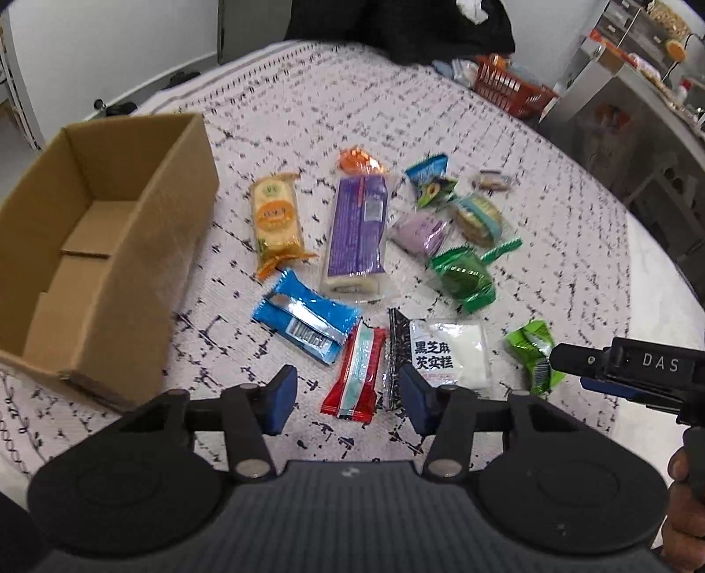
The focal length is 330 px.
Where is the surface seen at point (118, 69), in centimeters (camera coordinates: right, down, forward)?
(-89.8, -87.1, 79.8)

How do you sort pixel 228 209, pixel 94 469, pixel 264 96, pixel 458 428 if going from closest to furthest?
pixel 94 469 < pixel 458 428 < pixel 228 209 < pixel 264 96

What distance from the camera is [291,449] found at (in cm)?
18.5

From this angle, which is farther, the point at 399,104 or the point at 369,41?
the point at 369,41

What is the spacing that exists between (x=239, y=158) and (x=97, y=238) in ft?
0.536

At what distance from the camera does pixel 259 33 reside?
101.9 centimetres

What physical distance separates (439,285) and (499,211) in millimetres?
137

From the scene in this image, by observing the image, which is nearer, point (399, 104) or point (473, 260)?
point (473, 260)

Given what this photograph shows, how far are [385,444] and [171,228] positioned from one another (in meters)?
0.195

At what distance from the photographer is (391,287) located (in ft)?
0.847

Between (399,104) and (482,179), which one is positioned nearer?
(482,179)

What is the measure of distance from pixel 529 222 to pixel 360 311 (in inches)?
9.34

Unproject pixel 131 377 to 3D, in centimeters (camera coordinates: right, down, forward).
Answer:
(-11.9, 4.5, 14.6)

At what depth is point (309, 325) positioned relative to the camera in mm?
214

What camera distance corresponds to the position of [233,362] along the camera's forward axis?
0.690 ft

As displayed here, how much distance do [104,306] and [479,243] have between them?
11.54 inches

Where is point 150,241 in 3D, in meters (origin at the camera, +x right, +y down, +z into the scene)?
(-0.113, -0.030, 0.159)

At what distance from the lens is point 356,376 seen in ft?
0.673

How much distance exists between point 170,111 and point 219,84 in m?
0.090

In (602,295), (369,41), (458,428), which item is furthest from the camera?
(369,41)

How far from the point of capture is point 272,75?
15.30 inches

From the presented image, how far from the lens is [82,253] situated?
8.62 inches

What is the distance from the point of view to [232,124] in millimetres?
330
